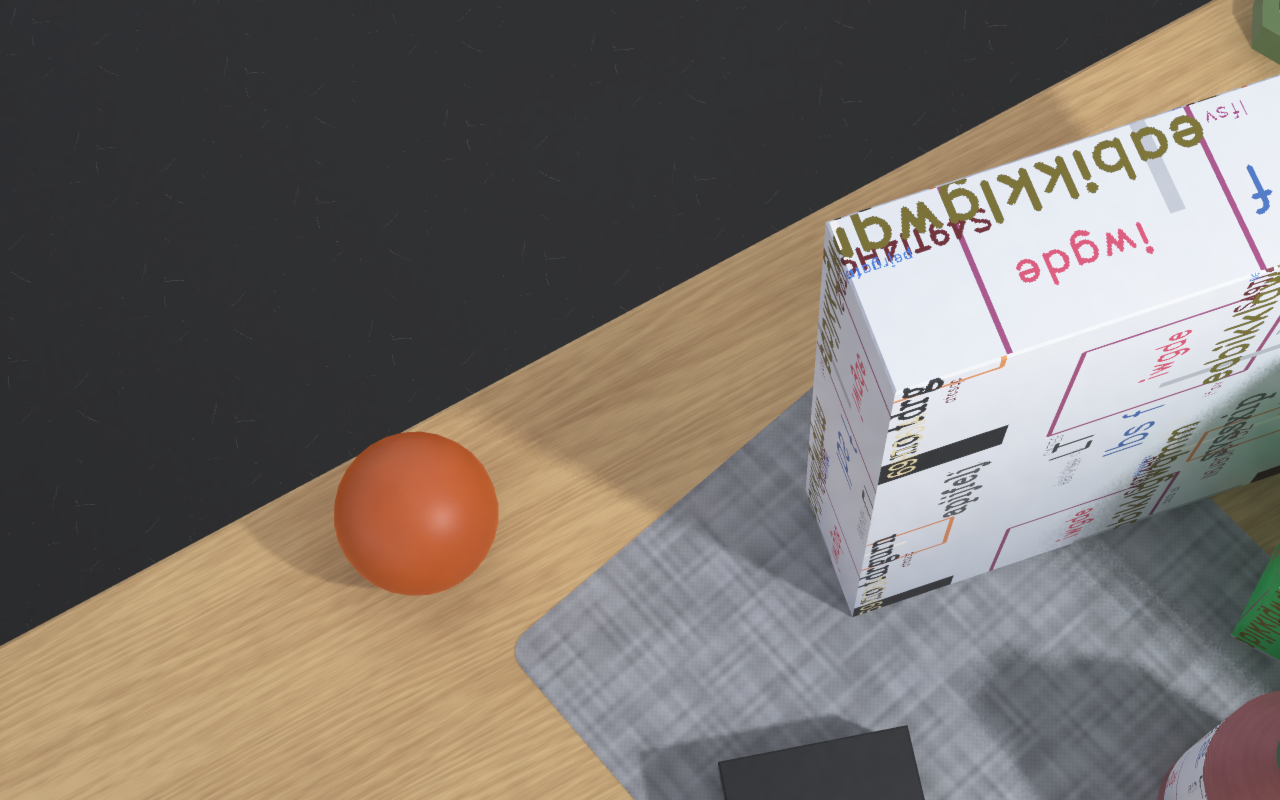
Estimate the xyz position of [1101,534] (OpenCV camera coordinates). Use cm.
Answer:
(19.1, 5.6, 82.8)

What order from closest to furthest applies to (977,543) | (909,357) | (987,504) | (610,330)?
(909,357) → (987,504) → (977,543) → (610,330)

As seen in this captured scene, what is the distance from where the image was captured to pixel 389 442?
2.626ft

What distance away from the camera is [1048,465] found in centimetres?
69.5

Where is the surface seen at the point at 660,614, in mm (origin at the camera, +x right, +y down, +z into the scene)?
(8, 89, 827)

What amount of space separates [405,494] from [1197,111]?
343 millimetres

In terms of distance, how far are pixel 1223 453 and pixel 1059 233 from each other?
223 mm

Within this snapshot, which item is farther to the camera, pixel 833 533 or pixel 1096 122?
pixel 1096 122

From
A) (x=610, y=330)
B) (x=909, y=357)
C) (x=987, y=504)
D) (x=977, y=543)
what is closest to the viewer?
(x=909, y=357)

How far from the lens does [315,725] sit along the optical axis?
2.691ft

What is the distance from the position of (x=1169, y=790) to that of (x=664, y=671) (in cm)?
20.4

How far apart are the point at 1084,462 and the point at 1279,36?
0.279 m

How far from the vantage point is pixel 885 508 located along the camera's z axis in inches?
26.67

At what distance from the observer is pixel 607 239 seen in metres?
1.752

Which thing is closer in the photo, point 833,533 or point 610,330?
point 833,533

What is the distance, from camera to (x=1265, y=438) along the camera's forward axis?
76.4 centimetres

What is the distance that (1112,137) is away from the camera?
0.588m

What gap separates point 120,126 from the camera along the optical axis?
181.7 centimetres

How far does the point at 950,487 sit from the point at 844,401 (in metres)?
0.052

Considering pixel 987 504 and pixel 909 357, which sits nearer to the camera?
pixel 909 357

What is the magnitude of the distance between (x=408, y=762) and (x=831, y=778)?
0.575 ft

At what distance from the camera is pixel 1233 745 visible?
68.7 cm

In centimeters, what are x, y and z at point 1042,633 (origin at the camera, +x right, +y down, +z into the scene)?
(16.4, 9.5, 81.5)
